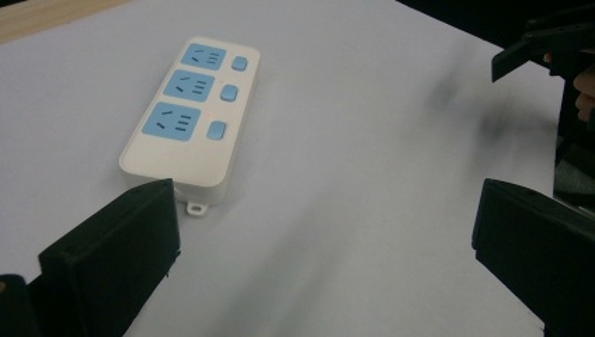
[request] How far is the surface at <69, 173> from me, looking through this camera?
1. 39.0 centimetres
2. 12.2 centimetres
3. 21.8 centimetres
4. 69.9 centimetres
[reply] 3
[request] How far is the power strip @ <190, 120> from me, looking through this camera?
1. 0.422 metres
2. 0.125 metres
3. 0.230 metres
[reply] 3
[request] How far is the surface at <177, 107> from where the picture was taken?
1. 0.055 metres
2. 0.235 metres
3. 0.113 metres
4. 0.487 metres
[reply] 2
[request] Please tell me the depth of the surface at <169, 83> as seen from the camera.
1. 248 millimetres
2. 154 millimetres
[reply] 1
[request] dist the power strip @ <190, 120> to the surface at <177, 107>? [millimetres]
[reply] 16 millimetres
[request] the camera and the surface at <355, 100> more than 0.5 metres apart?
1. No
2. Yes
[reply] 1
